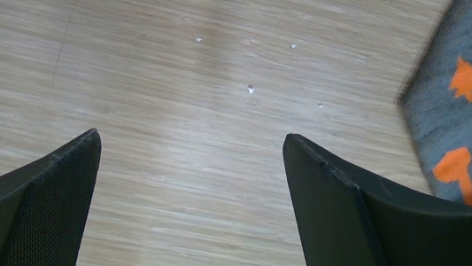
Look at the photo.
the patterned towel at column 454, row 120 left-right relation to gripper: right
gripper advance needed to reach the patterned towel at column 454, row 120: 10.4 cm
